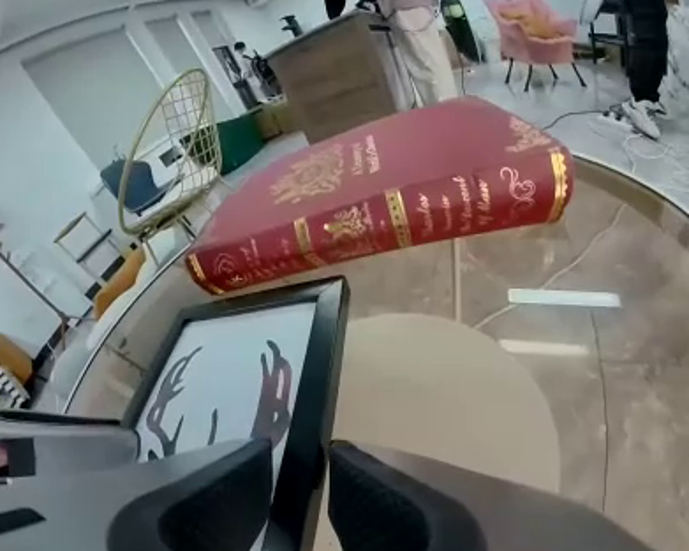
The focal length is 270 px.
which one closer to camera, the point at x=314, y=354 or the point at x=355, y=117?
the point at x=314, y=354
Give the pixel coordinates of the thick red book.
x=386, y=205
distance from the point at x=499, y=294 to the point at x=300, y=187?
roughly 61.1 cm
